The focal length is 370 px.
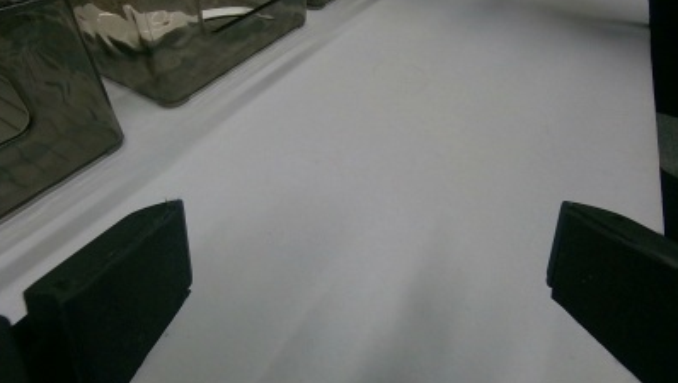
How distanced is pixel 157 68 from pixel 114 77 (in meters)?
0.046

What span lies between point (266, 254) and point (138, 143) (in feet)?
0.330

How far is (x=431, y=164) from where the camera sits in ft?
0.660

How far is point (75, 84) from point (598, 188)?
0.861 ft

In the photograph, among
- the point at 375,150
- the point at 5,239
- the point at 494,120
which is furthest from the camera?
the point at 494,120

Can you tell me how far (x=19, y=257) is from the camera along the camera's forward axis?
5.78 inches

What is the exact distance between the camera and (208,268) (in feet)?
0.491

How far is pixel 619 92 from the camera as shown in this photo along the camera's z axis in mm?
269

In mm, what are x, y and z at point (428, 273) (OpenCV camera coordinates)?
(38, 34, 156)

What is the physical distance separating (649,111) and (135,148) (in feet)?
1.089

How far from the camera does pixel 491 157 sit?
209mm

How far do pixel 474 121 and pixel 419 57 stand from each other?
80mm

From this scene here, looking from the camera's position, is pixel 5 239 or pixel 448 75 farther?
pixel 448 75

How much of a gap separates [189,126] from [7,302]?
4.45 inches

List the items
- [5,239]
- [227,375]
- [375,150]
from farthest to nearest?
[375,150], [5,239], [227,375]

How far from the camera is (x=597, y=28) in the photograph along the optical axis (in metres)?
0.344

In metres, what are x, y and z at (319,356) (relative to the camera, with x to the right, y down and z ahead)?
(-0.007, 0.058, 0.130)

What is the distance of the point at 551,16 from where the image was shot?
355mm

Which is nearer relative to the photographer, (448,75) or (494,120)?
(494,120)

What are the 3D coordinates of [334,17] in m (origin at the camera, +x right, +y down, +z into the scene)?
(-0.004, -0.150, 0.315)

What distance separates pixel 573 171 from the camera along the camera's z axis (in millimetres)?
207

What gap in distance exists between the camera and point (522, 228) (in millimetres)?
176

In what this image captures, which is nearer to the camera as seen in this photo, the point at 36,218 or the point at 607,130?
the point at 36,218
